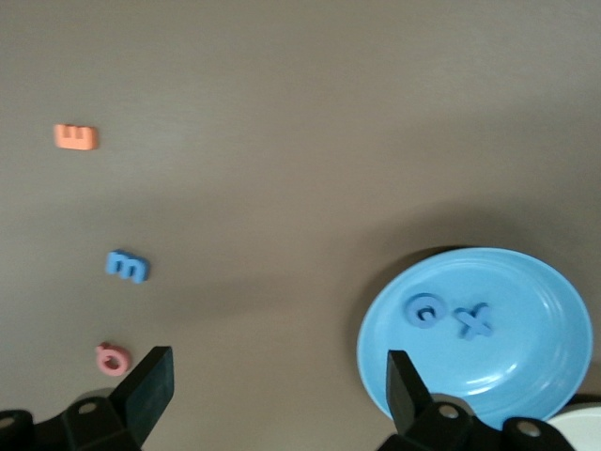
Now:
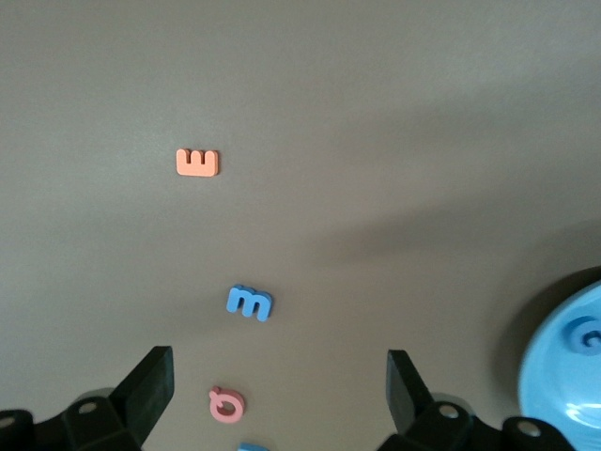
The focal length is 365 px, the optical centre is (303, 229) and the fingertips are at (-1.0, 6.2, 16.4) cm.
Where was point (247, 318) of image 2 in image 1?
[125, 280]
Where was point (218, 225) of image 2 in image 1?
[97, 195]
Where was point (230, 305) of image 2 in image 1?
[109, 268]
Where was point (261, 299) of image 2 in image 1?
[137, 263]
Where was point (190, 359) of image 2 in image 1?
[77, 317]
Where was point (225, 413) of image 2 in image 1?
[112, 367]
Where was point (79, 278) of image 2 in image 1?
out of view
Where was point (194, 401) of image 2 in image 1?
[83, 356]
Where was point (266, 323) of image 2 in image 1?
[142, 285]
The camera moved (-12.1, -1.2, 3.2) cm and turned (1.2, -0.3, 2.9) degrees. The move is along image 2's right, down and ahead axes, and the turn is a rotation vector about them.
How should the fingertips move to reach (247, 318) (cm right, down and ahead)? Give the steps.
Same point in image 1: (125, 280)
Lens distortion: small
Corrected for the turn = (125, 280) rotated by (-1.2, 0.3, -2.9) degrees = (130, 297)
Shift in x = 130 - 247 = -117 px
Pixels from centre = 130 - 303 = -173 px
Depth = (focal length * move right - pixels from centre * move ahead) / shift = (365 * (-12.1) - (-173) * 3.2) / (-117) = (-4416.5 - (-553.6)) / (-117) = -3862.9 / (-117) = 33.0 cm
Right of the camera = (x - centre x) * depth / focal length = (247 - 303) * 33.0 / 365 = -5.1 cm
Down from the camera = (y - centre y) * depth / focal length = (318 - 229) * 33.0 / 365 = 8.0 cm
From the fingertips = (right, down, depth) - fingertips = (-5.1, 8.0, 33.0) - (-1.0, 6.2, 16.4) = (-4.1, 1.8, 16.6) cm
Between the fingers? no
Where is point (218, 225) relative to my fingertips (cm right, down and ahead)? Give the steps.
Same point in image 1: (97, 195)
Lens distortion: small
Corrected for the turn = (97, 195) rotated by (-1.2, 0.3, -2.9) degrees = (99, 213)
Shift in x = 99 - 218 = -119 px
Pixels from centre = 99 - 303 = -204 px
Depth = (focal length * move right - pixels from centre * move ahead) / shift = (365 * (-12.1) - (-204) * 3.2) / (-119) = (-4416.5 - (-652.8)) / (-119) = -3763.7 / (-119) = 31.6 cm
Right of the camera = (x - centre x) * depth / focal length = (218 - 303) * 31.6 / 365 = -7.4 cm
Down from the camera = (y - centre y) * depth / focal length = (225 - 229) * 31.6 / 365 = -0.3 cm
From the fingertips = (right, down, depth) - fingertips = (-7.4, -0.3, 31.6) - (-1.0, 6.2, 16.4) = (-6.4, -6.5, 15.2) cm
Between the fingers? no
